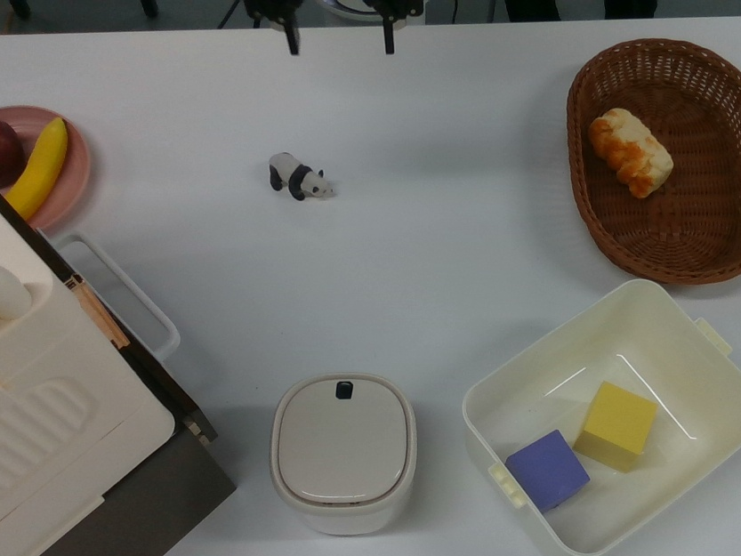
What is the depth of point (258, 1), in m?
0.63
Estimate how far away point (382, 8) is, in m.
0.64
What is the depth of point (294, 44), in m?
0.68
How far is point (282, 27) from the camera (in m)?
0.66
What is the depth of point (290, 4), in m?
0.62
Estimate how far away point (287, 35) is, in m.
0.66
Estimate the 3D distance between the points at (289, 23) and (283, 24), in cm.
0.5
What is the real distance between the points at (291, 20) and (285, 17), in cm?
2.1
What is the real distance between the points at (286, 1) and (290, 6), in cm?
0.6
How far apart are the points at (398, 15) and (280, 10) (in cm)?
9.4
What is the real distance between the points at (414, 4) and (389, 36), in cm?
4.2
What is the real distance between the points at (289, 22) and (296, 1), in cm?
3.5
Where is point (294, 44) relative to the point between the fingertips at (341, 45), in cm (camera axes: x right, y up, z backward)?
-3.8, -0.3, 1.4
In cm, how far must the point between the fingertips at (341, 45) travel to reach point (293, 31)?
4.3
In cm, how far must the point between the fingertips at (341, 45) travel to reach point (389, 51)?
4.4
